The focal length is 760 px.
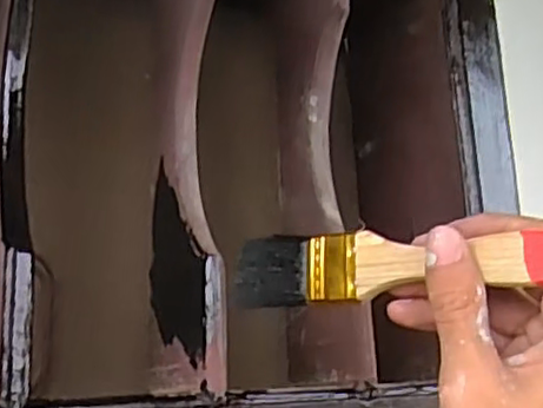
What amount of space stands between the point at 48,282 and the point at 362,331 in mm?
196

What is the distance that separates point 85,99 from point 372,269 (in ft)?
0.863

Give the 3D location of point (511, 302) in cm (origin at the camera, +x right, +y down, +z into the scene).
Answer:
(10.2, 4.2, 32.1)

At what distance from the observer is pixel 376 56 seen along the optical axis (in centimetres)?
61.7

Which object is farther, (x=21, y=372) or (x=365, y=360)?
(x=365, y=360)

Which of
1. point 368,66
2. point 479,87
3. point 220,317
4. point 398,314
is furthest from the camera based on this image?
point 368,66

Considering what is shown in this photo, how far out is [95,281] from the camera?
493 mm

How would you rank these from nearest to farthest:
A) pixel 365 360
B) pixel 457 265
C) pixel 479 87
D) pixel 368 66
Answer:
pixel 457 265 < pixel 365 360 < pixel 479 87 < pixel 368 66

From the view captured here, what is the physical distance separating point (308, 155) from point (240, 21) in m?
0.190

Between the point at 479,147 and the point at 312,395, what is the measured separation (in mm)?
228

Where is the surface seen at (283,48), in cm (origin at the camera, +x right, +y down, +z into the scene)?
(0.8, -11.1, 54.7)

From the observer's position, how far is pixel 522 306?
31.8cm

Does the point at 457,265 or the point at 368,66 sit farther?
the point at 368,66

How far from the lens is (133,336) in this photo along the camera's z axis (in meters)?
0.498

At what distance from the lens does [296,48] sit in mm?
531

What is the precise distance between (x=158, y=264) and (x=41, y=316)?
0.264ft

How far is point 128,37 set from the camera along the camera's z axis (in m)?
0.561

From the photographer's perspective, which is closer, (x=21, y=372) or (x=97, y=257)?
(x=21, y=372)

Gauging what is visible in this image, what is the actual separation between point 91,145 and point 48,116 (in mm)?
31

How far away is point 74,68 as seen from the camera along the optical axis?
52.0 centimetres

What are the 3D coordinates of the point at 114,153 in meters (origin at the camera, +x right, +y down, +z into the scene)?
(-0.102, -0.033, 0.501)

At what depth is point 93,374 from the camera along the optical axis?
485 millimetres

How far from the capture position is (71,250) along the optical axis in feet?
1.599
